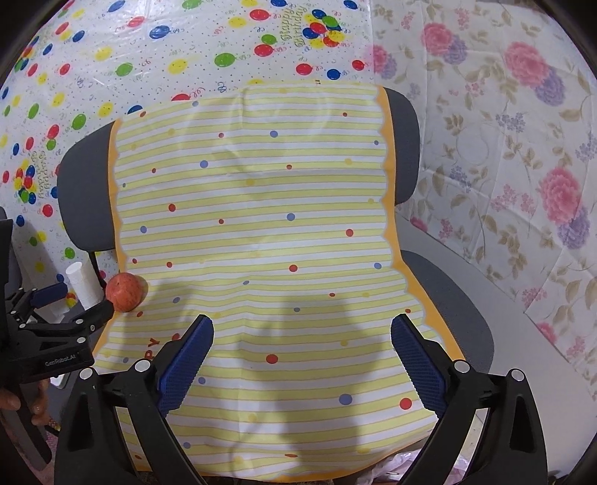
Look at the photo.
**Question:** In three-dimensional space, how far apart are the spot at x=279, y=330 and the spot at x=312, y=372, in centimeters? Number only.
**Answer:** 7.8

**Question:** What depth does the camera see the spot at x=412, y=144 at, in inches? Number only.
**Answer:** 15.6

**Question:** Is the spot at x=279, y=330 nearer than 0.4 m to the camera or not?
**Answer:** Yes.

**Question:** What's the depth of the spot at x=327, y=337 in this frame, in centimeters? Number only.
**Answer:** 29.6

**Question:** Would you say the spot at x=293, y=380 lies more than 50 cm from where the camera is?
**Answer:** No.

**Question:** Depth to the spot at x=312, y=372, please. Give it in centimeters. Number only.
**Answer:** 25.2

